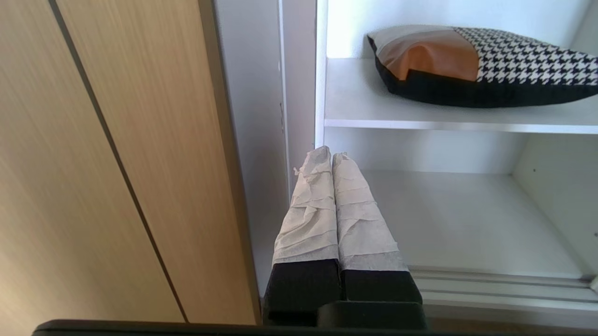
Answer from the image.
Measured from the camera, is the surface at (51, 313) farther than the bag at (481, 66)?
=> yep
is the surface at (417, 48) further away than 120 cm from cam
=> nope
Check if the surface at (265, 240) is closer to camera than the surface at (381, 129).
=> yep
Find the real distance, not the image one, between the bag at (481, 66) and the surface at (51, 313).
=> 110.5 cm
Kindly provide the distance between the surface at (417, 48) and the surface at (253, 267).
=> 56.6 cm
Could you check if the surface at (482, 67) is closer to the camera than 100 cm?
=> yep
